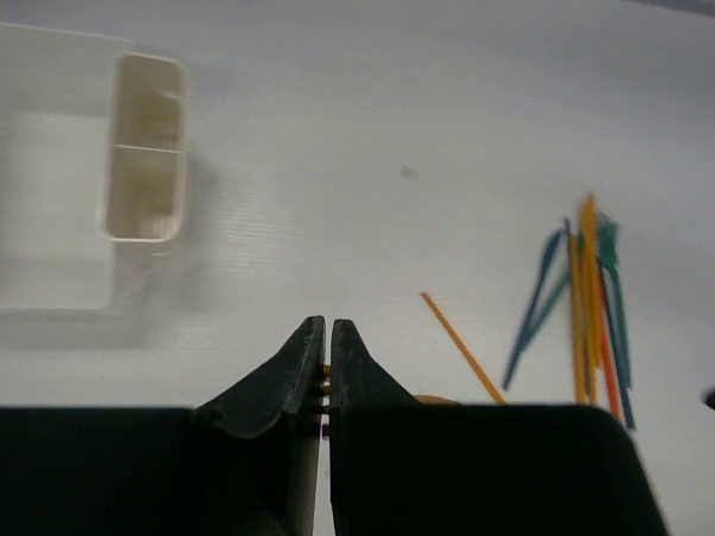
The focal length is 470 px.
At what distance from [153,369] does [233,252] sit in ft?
0.404

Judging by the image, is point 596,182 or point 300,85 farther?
point 596,182

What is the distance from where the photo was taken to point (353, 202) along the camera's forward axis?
0.463 m

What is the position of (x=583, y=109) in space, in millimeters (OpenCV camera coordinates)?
(263, -185, 547)

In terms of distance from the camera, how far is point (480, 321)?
472 millimetres

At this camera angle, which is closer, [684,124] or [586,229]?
[586,229]

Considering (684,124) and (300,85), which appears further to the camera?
(684,124)

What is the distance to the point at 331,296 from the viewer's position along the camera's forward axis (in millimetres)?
442

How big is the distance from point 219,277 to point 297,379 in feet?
1.141

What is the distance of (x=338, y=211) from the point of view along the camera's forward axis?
45.8cm

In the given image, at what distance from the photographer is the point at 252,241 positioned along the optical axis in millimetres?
434

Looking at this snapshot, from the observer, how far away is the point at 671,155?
565 mm

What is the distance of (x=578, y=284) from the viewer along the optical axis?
50.1 centimetres

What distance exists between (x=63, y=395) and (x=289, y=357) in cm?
36.3

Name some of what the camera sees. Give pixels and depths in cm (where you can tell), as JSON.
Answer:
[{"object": "white containers", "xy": [148, 152], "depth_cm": 29.8}, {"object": "white mesh tray", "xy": [24, 238]}]

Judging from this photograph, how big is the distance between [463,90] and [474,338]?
0.884ft

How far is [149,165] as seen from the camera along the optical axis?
12.60 inches

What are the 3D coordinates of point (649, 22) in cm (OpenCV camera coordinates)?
(36.9, -31.0, 59.5)
